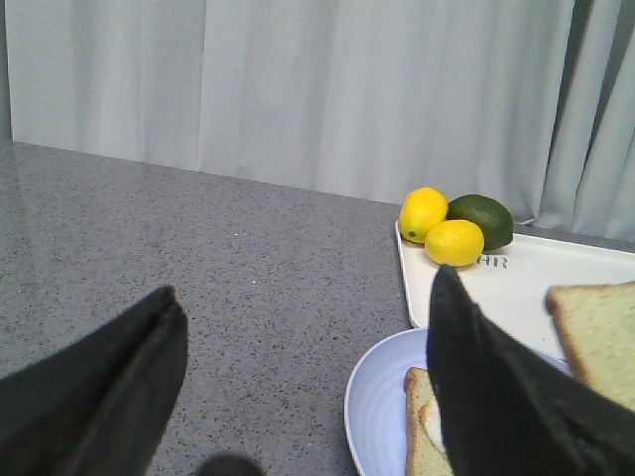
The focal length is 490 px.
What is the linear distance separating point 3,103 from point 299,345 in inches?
24.28

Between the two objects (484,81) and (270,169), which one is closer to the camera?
(484,81)

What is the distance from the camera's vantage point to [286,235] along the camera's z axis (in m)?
0.614

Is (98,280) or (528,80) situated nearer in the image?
(98,280)

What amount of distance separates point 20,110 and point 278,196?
410 millimetres

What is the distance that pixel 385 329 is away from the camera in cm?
46.9

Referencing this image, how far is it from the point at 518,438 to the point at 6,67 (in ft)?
2.742

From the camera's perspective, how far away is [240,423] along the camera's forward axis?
34.5cm

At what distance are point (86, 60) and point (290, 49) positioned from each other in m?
0.292

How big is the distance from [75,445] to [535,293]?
0.584 meters

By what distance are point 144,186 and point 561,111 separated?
59.6 centimetres

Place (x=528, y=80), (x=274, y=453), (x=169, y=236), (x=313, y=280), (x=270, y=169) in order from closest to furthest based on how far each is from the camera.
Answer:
(x=274, y=453), (x=313, y=280), (x=169, y=236), (x=528, y=80), (x=270, y=169)

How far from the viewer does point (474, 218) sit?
2.030 feet

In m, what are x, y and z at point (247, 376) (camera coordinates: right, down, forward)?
(-0.056, 0.127, 0.388)

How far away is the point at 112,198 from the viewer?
63.5 cm

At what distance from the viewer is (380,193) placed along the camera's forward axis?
76.7cm

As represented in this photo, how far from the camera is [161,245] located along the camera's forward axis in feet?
1.794

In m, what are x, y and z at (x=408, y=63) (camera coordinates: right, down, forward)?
(0.125, -0.212, 0.682)

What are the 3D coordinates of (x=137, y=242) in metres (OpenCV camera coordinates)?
(-0.202, 0.030, 0.546)

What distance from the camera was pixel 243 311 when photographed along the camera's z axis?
0.460 m

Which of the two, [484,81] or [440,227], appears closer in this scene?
[440,227]

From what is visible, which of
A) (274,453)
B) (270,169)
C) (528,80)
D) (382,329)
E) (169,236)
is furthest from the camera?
(270,169)

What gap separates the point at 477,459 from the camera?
0.089m
